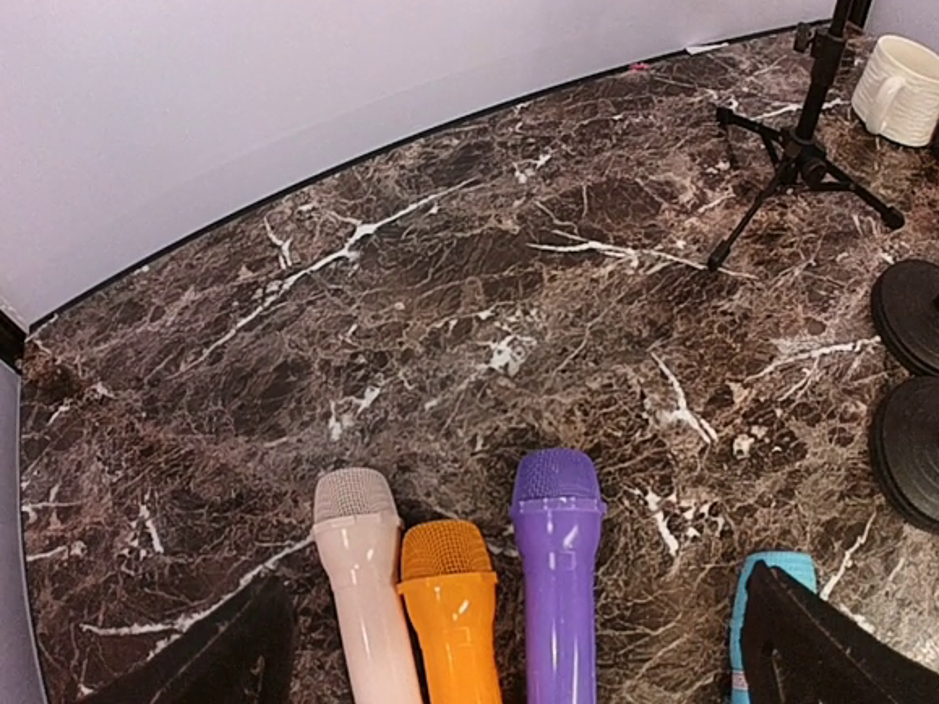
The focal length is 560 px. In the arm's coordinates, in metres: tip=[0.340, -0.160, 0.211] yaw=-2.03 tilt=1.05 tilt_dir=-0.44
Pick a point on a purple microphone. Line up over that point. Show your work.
Purple microphone: at (557, 500)
Where the gripper would land: (535, 646)
Offset right in the picture ~ 0.012 m
Offset up in the picture ~ 0.068 m
Picture right, in the arm's axes = (cos(yaw), sin(yaw)) = (cos(-2.03), sin(-2.03)) = (-0.443, -0.896)
Picture up, in the arm's axes = (-sin(yaw), cos(yaw)) = (0.896, -0.443)
Move = offset right * picture right + offset up * picture up = 0.012 * (-0.443, -0.896) + 0.068 * (0.896, -0.443) = (0.056, -0.041) m
New position = tip + move = (0.340, -0.160) + (0.056, -0.041) = (0.396, -0.201) m
Length of the move = sqrt(0.056**2 + (-0.041)**2) = 0.069 m
Lined up before moving (within 0.02 m)? 0.069 >= 0.02, so no
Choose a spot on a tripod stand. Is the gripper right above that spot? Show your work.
Tripod stand: at (798, 156)
Where the gripper would land: (535, 646)
Offset right in the picture ~ 0.213 m
Offset up in the picture ~ 0.303 m
Picture right, in the arm's axes = (cos(yaw), sin(yaw)) = (cos(-2.03), sin(-2.03)) = (-0.443, -0.896)
Picture up, in the arm's axes = (-sin(yaw), cos(yaw)) = (0.896, -0.443)
Move = offset right * picture right + offset up * picture up = 0.213 * (-0.443, -0.896) + 0.303 * (0.896, -0.443) = (0.177, -0.325) m
New position = tip + move = (0.340, -0.160) + (0.177, -0.325) = (0.517, -0.485) m
Length of the move = sqrt(0.177**2 + (-0.325)**2) = 0.370 m
Lined up (within 0.02 m)? 0.370 >= 0.02, so no
